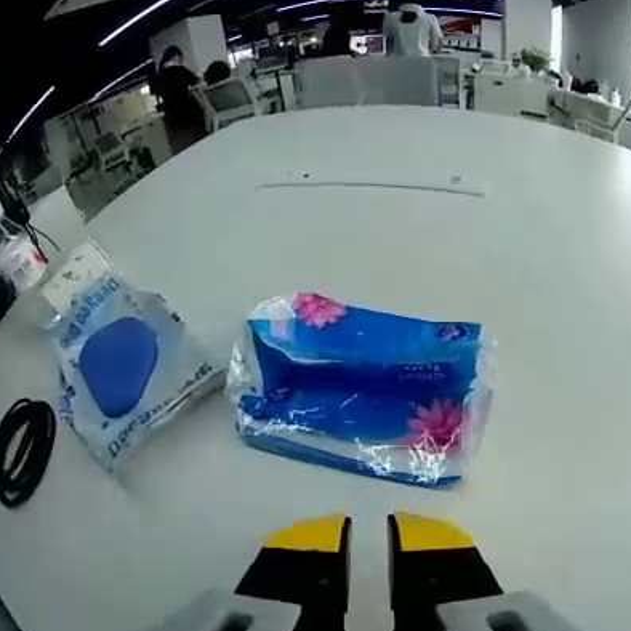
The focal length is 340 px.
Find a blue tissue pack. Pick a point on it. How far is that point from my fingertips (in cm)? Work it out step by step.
Where the fingertips would meet: pixel (387, 501), depth ≈ 12.8 cm
Blue tissue pack: pixel (365, 389), depth ≈ 17.7 cm
Ahead = object depth - fingertip depth = 17.7 - 12.8 = 4.9 cm
Right of the fingertips ≈ -0.8 cm
Down from the fingertips ≈ -4.2 cm
Total distance = √(ahead² + right² + down²) = √(4.9² + (-0.8)² + (-4.2)²) = 6.5 cm
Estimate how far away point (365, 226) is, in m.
0.304
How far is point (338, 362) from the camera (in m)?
0.174
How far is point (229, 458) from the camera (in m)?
0.174
